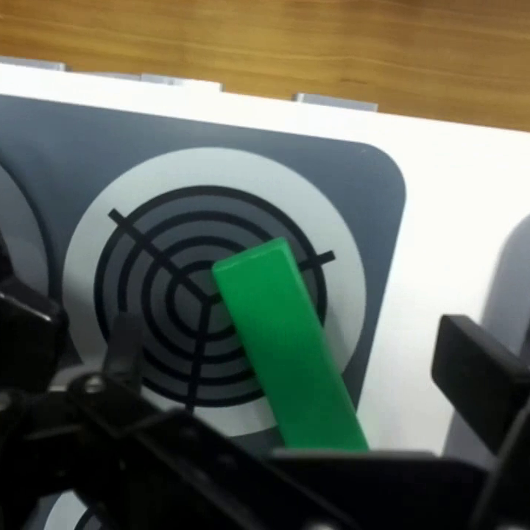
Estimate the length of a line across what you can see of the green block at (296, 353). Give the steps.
Real size ≈ 2.8 cm
Edge pixels: (255, 371), (325, 342)
Apparent size = √((325 − 255)² + (371 − 342)²) = 76 px
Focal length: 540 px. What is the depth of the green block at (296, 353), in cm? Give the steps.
Distance = focal length × real size ÷ apparent size = 540 × 2.8 ÷ 76 = 19.9 cm
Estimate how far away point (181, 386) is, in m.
0.224
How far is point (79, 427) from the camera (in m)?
0.110
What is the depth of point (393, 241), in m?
0.199
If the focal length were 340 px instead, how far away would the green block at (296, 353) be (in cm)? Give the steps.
Distance = focal length × real size ÷ apparent size = 340 × 2.8 ÷ 76 = 12.5 cm
